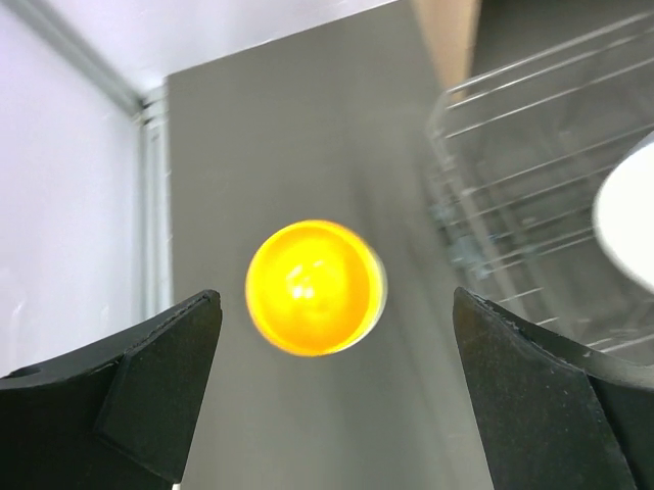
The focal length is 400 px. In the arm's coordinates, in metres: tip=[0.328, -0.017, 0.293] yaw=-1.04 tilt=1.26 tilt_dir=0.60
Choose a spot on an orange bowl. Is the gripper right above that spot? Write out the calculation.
Orange bowl: pixel (317, 278)
Spot straight below the gripper: (396, 365)
Gap right in the image ≈ -0.060 m
Gap up in the image ≈ 0.070 m
Image right, in the arm's axes = (cos(yaw), sin(yaw)) = (cos(-1.04), sin(-1.04)) = (0.506, -0.862)
Image up, in the arm's axes = (-sin(yaw), cos(yaw)) = (0.862, 0.506)
Move = gap right × image right + gap up × image up = -0.060 × (0.506, -0.862) + 0.070 × (0.862, 0.506) = (0.030, 0.087) m
Goal = tip + move = (0.328, -0.017) + (0.030, 0.087) = (0.358, 0.070) m
Length of the move = √(0.030² + 0.087²) = 0.092 m
Lined up (within 0.02 m)? 0.092 ≥ 0.02, so no
